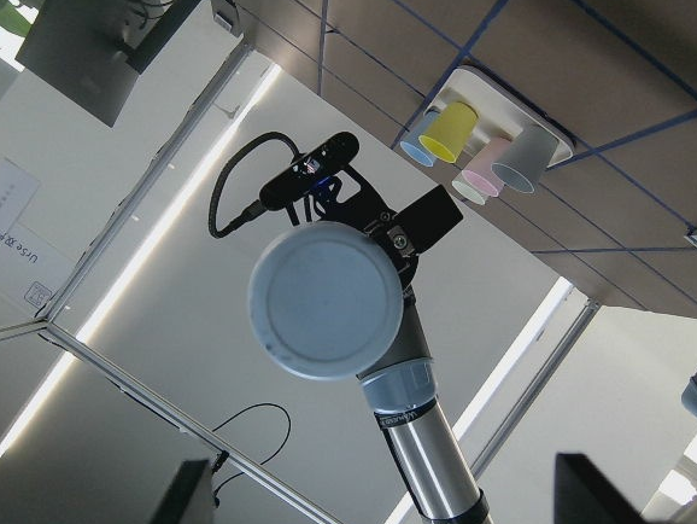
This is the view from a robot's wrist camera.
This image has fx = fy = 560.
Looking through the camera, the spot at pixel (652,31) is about 0.542 metres away.
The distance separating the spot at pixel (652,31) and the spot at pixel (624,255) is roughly 0.660 metres.
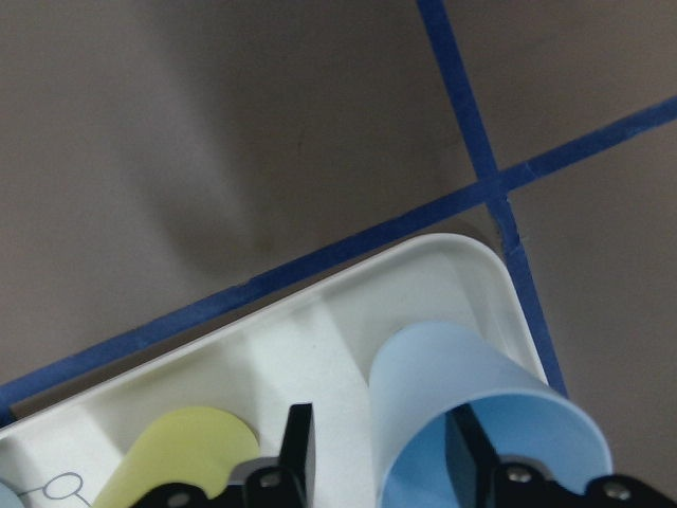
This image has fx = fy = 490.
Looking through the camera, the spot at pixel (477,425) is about 0.138 metres away.
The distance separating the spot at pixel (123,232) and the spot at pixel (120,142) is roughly 0.036 metres.
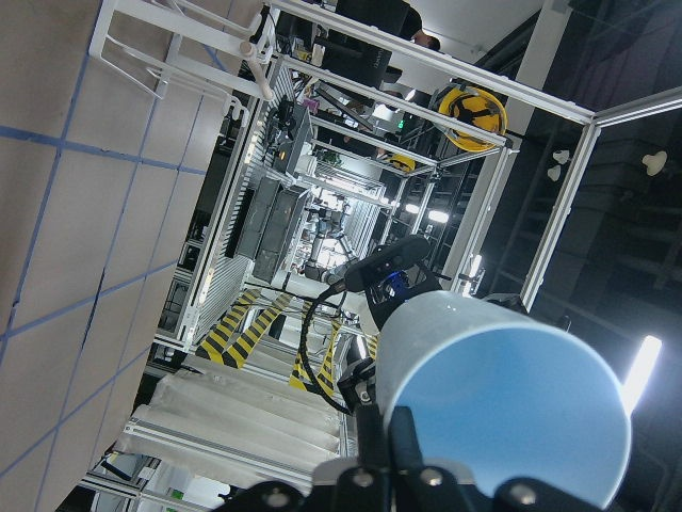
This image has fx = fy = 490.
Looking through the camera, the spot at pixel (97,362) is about 0.946 metres away.
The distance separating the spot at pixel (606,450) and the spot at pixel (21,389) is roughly 0.746 metres.
